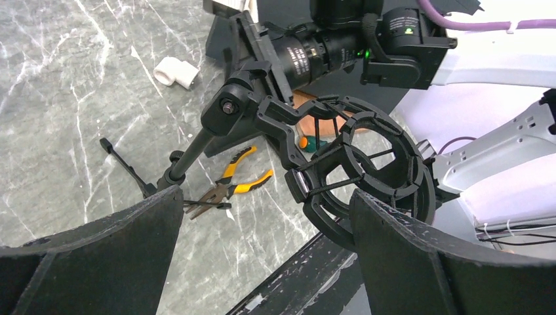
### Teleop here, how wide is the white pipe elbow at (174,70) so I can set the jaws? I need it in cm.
about 4.0 cm

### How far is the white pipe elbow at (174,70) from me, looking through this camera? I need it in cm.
about 45.1 cm

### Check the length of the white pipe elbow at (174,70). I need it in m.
about 0.059 m

